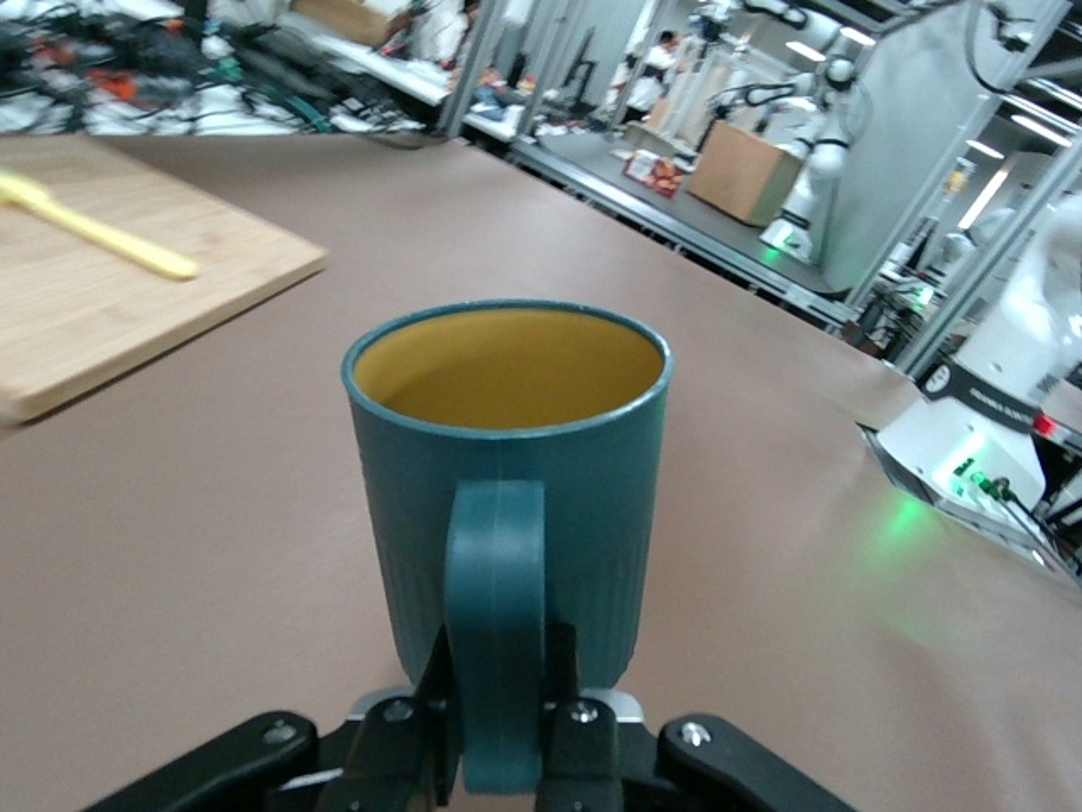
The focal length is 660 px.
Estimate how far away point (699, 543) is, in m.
0.481
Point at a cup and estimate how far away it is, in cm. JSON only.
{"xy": [509, 459], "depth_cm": 11.8}
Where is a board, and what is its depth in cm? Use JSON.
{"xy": [68, 320], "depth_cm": 35.9}
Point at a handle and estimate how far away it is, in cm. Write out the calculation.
Pixel: (494, 594)
Endpoints: (447, 637), (545, 637)
Size in pixels = 545 − 447 = 98 px
Physical size ≈ 1.7 cm
Depth = focal length × physical size / size in pixels = 660 × 1.7 / 98 = 11.4 cm
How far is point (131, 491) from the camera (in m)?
0.302
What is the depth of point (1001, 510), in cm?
78.3
